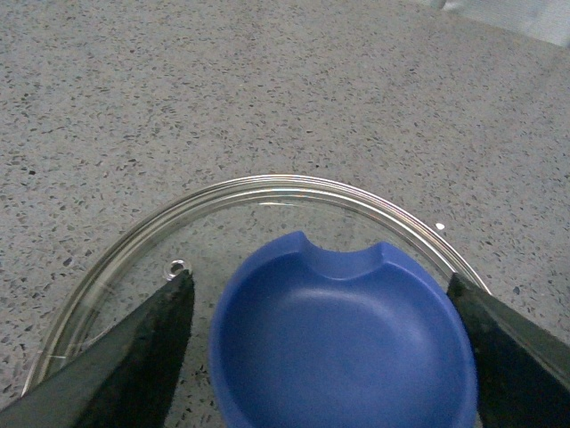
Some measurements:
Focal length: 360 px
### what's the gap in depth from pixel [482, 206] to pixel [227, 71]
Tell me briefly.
Pixel [227, 71] is farther from the camera than pixel [482, 206] by 1.2 inches.

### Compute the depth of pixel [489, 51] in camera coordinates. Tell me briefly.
Looking through the camera, pixel [489, 51] is about 11.5 inches away.

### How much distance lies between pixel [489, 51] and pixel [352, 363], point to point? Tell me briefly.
Pixel [489, 51] and pixel [352, 363] are 12.3 inches apart.

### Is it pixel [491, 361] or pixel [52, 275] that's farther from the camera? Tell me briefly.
Between pixel [491, 361] and pixel [52, 275], the object deeper in the scene is pixel [52, 275].

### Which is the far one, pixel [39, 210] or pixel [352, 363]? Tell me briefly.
Of pixel [39, 210] and pixel [352, 363], the one farther from the camera is pixel [39, 210].

